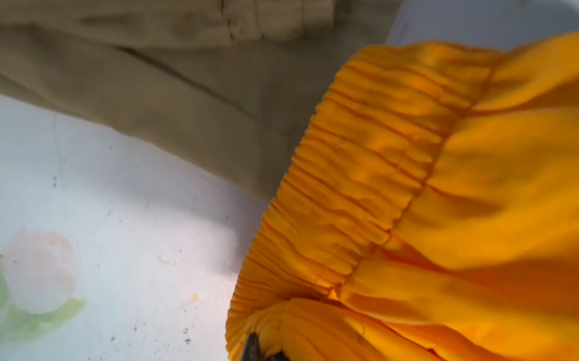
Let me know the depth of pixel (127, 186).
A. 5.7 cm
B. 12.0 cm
B.
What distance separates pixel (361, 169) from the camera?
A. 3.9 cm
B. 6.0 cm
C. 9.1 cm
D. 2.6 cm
C.
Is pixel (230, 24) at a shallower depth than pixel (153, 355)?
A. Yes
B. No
A.
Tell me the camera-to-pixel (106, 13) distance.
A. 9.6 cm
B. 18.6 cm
A.
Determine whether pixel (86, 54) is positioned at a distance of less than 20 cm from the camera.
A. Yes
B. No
A.
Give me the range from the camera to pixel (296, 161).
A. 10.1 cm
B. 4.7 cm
A.
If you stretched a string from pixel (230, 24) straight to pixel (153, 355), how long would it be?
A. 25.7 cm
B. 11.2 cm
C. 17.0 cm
C.
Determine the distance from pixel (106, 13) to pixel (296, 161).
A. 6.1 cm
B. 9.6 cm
B.
